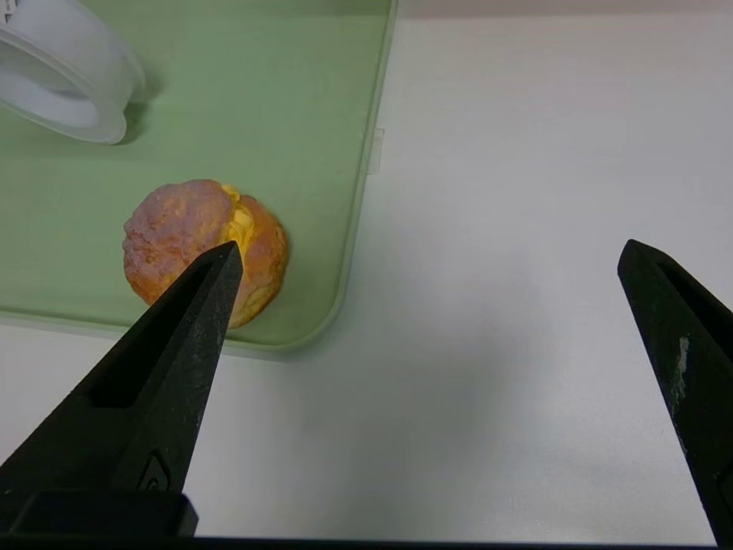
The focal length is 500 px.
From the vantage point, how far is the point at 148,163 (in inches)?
12.40

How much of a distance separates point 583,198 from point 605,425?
0.375ft

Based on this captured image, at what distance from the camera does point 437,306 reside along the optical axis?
0.251 meters

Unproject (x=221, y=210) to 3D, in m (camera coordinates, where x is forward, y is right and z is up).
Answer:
(0.233, -0.067, 0.030)

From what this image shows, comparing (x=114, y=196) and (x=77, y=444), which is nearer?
(x=77, y=444)

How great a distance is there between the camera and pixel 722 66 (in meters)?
0.263

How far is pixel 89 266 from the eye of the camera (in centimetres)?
29.8

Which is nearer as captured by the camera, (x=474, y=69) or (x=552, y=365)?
(x=552, y=365)

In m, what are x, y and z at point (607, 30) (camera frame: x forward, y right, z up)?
(0.285, 0.142, 0.144)

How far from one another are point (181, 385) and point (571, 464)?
0.190 metres

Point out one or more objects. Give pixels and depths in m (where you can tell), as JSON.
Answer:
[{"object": "tape roll", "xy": [30, 68]}, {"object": "bun", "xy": [198, 236], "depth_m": 0.225}, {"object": "tray", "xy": [8, 198], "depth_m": 0.329}]

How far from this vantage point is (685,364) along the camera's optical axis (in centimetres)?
8.5

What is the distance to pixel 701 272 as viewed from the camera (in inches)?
9.07

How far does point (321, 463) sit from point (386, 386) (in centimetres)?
4.8

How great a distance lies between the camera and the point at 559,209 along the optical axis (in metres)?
0.254

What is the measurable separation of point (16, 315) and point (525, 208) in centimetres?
29.6

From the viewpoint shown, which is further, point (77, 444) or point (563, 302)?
point (563, 302)

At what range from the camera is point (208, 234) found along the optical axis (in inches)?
8.91
